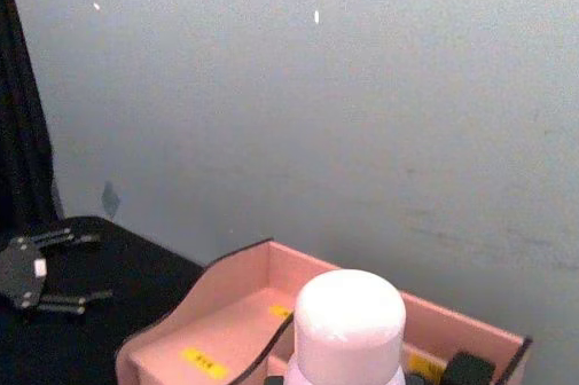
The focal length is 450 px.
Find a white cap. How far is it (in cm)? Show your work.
Pixel: (351, 313)
Edge pixels: (295, 332), (403, 332)
Apparent size = 403 - 295 = 108 px
True size: about 3.0 cm
Distance from the camera = focal length * true size / apparent size = 450 * 3.0 / 108 = 12.5 cm
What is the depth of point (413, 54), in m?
0.421
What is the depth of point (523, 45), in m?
0.364
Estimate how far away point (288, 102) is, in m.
0.527
